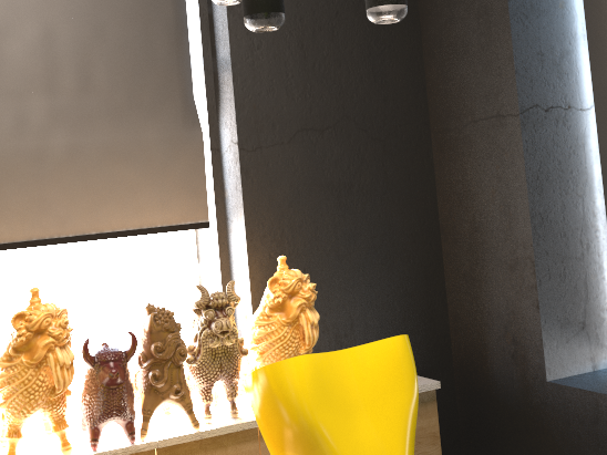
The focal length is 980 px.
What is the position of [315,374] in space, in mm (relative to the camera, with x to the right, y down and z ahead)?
(38, 511, 3525)

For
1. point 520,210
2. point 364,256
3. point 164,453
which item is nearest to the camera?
point 164,453

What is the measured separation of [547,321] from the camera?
180 inches

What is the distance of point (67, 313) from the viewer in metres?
3.79

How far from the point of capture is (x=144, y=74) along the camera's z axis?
458 cm

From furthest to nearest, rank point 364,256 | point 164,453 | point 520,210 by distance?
point 364,256
point 520,210
point 164,453

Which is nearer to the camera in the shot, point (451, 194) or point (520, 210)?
point (520, 210)

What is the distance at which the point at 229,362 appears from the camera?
414 centimetres

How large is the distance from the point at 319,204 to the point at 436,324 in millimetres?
915

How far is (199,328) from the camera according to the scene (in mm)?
4094

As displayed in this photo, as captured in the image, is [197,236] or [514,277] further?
[197,236]

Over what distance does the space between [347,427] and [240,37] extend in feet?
6.37

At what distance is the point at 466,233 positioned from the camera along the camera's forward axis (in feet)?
16.2

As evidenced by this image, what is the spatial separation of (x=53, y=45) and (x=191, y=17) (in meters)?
0.75

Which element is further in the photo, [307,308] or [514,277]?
[514,277]

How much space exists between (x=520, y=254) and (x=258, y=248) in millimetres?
1208

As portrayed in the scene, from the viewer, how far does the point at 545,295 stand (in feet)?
15.0

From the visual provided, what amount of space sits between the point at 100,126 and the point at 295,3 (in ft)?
3.69

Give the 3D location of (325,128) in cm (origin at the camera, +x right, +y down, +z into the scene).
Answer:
(11, -48, 480)

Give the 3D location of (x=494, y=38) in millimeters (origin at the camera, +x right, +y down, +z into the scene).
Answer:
(899, -890, 4587)

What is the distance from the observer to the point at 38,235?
435cm

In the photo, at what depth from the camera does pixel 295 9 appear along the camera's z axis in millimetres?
4713

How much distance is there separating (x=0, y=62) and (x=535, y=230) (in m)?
2.53
